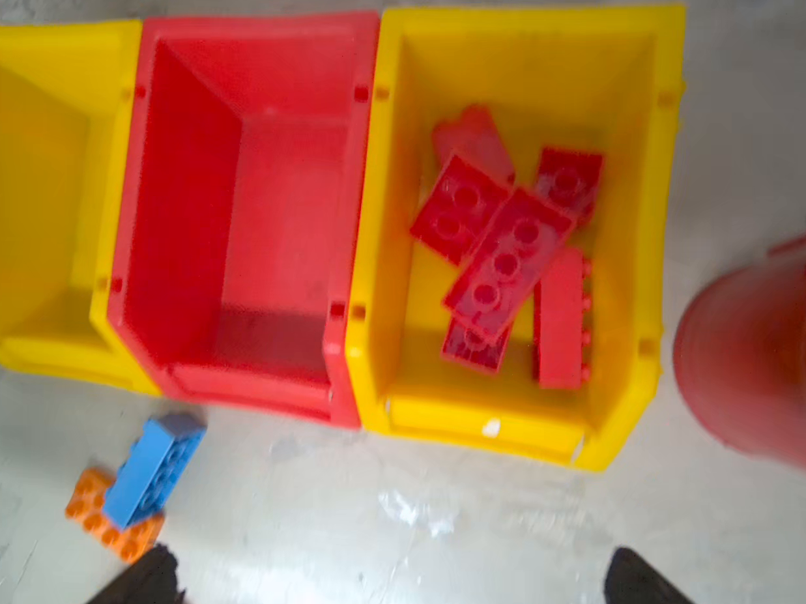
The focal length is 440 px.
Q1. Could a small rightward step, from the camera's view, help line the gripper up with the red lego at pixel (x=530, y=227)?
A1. yes

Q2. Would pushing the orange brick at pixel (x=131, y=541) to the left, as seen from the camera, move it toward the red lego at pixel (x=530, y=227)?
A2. no

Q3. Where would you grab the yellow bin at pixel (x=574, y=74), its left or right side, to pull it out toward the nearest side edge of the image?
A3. right

